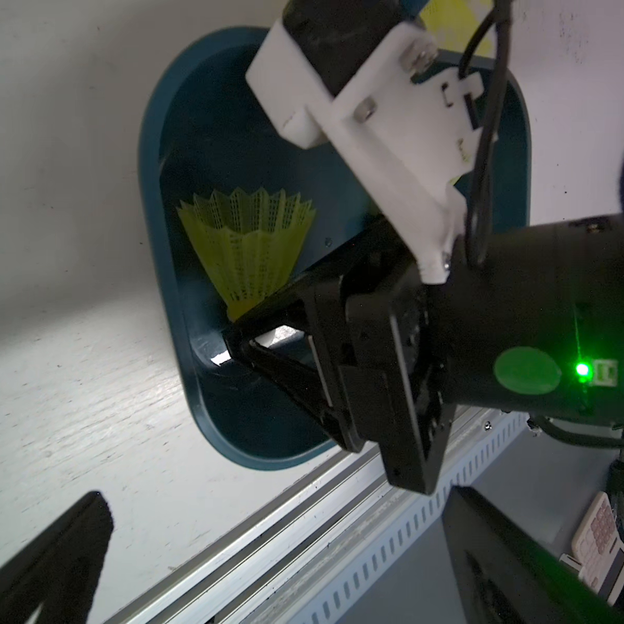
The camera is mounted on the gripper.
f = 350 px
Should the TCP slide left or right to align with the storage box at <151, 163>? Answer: Left.
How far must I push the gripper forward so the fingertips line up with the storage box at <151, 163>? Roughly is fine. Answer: 5 centimeters.
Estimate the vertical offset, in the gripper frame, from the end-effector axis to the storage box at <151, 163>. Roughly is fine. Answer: 8 centimeters up.
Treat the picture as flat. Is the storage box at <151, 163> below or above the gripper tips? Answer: Above.
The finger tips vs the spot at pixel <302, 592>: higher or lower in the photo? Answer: Higher.
